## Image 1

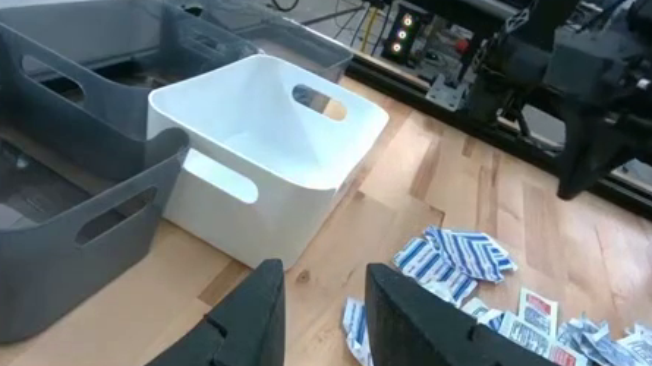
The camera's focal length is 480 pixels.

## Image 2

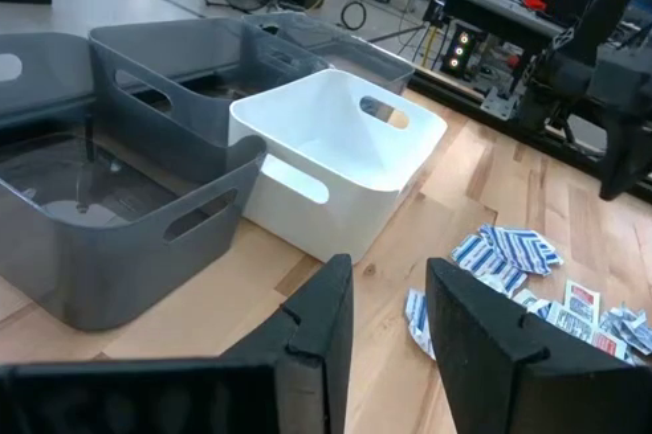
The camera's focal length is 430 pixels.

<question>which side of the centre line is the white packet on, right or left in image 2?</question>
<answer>right</answer>
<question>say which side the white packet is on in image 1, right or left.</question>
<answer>right</answer>
